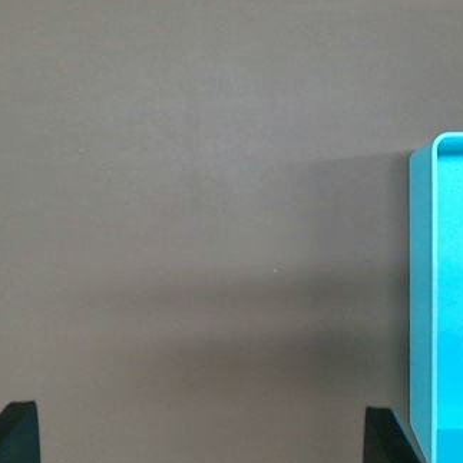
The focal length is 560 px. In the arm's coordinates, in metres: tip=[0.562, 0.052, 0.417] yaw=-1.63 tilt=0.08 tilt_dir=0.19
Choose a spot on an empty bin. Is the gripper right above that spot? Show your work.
Empty bin: pixel (422, 303)
Spot straight below the gripper: (237, 262)
Offset right in the picture ≈ 0.174 m
Offset up in the picture ≈ -0.035 m
Picture right, in the arm's axes = (cos(yaw), sin(yaw)) = (cos(-1.63), sin(-1.63)) = (-0.059, -0.998)
Picture up, in the arm's axes = (-sin(yaw), cos(yaw)) = (0.998, -0.059)
Move = offset right × picture right + offset up × picture up = 0.174 × (-0.059, -0.998) + (-0.035) × (0.998, -0.059) = (-0.045, -0.172) m
Target = tip + move = (0.562, 0.052) + (-0.045, -0.172) = (0.517, -0.120) m
Length of the move = √((-0.045)² + (-0.172)²) = 0.178 m
Lined up (within 0.02 m)? 0.178 ≥ 0.02, so no
